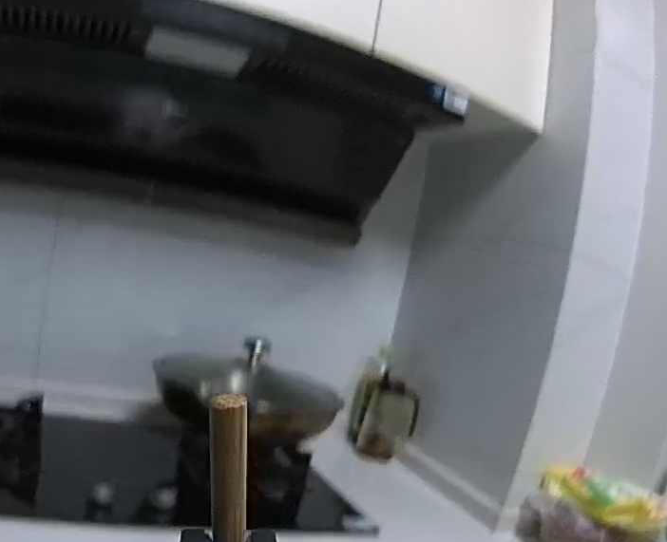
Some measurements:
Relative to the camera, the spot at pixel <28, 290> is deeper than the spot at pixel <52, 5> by 34cm.
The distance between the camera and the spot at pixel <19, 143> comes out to 92cm.
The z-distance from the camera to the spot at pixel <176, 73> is 93cm.
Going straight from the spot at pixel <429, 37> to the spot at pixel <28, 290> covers 88cm.
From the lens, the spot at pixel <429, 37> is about 95cm away.
